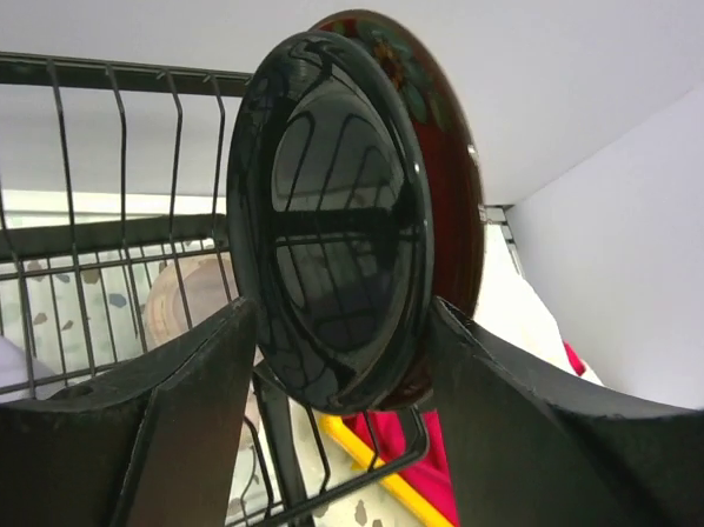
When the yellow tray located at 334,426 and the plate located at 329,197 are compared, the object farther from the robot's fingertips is the yellow tray.
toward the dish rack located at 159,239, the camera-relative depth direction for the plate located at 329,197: farther
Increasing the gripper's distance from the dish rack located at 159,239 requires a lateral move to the right.
